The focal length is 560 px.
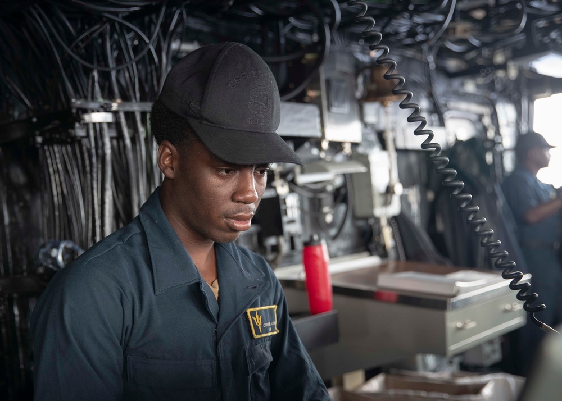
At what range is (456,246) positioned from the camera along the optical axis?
4.06m

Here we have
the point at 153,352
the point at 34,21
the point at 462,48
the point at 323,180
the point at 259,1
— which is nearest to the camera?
the point at 153,352

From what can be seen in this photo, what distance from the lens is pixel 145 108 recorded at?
2164mm

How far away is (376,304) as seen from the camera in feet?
8.12

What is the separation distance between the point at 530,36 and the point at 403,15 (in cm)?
133

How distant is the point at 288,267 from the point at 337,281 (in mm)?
299

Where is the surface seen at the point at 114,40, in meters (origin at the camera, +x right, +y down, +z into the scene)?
(-0.67, -0.64, 2.26)

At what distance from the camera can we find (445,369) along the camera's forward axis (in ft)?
12.1

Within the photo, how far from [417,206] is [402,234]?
1.55ft

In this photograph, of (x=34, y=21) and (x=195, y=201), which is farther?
(x=34, y=21)

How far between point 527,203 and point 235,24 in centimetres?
239

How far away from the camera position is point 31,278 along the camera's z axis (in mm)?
2090

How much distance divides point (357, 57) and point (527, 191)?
157cm

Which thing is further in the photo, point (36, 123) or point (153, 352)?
point (36, 123)

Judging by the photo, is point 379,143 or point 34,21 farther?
point 379,143

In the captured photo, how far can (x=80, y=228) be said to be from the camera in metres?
2.15

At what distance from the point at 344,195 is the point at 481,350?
1397 mm

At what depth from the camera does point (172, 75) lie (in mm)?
1287

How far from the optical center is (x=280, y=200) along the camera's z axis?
2785 mm

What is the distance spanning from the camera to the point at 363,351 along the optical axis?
2.79 meters

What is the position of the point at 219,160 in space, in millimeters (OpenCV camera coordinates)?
(-136, -88, 1244)

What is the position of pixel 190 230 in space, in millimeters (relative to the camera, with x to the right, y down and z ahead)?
(-223, 74, 1383)

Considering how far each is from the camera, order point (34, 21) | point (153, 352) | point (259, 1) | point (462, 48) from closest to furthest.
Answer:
point (153, 352) → point (34, 21) → point (259, 1) → point (462, 48)
